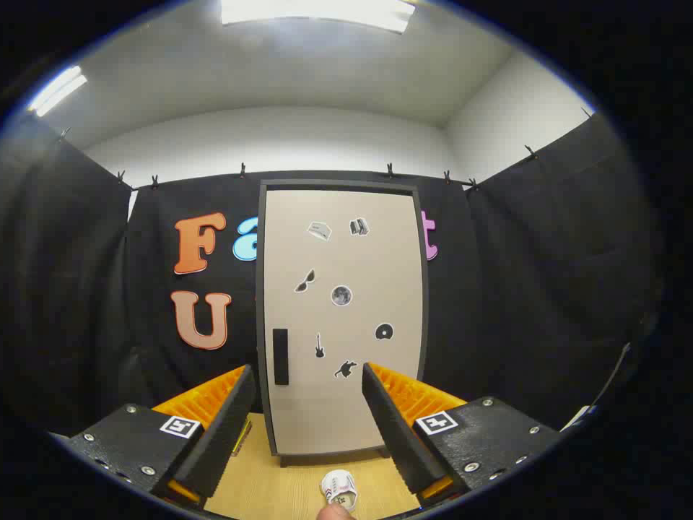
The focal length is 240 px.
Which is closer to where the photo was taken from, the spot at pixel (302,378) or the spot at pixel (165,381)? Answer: spot at pixel (302,378)
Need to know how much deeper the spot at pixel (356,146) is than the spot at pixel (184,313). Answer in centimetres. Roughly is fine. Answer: 82
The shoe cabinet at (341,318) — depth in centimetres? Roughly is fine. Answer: 47
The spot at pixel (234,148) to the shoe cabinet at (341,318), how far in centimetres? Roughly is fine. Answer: 165
